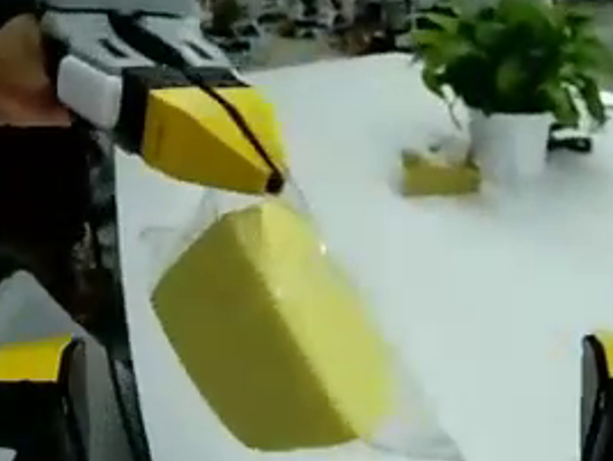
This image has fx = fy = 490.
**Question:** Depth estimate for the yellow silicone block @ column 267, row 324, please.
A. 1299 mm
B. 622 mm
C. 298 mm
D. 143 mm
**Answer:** D. 143 mm

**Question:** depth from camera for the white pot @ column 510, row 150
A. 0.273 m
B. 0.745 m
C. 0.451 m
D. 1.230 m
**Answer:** B. 0.745 m

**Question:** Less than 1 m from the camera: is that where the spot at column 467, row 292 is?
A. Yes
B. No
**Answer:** A. Yes

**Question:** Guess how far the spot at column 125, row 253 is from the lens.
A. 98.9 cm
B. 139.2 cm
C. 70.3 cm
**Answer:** C. 70.3 cm

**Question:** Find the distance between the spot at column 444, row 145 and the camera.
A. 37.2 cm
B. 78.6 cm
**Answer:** B. 78.6 cm

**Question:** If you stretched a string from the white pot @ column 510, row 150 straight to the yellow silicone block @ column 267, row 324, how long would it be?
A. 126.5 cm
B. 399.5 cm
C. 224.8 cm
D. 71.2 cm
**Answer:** D. 71.2 cm

